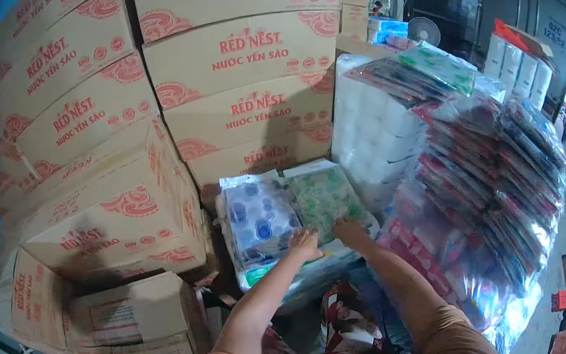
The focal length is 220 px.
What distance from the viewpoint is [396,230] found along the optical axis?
517 mm

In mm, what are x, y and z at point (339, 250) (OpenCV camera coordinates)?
(179, 231, 665)

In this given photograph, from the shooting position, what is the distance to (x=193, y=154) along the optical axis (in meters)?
0.755

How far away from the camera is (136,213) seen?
42.3 cm

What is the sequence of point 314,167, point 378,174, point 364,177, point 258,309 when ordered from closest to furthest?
point 258,309 < point 378,174 < point 364,177 < point 314,167

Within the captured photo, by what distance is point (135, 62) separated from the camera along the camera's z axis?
464mm

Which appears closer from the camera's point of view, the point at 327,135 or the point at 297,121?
the point at 297,121

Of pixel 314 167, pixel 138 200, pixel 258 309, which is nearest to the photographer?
pixel 258 309

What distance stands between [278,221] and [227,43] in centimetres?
54.5

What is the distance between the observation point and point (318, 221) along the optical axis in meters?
0.694

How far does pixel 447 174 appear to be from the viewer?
1.299ft

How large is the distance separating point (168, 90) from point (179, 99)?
0.145 ft

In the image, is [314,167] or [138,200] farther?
[314,167]

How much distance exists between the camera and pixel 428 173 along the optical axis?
441 mm

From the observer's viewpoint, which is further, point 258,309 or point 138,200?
point 138,200

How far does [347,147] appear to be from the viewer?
30.86 inches

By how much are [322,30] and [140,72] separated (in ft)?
1.802

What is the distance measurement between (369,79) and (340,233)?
41.8 cm

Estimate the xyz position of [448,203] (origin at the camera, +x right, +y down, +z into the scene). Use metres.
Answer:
(0.367, 0.055, 0.396)

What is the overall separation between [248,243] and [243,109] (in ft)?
1.383

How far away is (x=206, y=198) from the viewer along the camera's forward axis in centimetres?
87.5

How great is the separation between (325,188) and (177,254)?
0.523 m

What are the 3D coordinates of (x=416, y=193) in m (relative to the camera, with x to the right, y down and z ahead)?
(0.320, 0.036, 0.469)
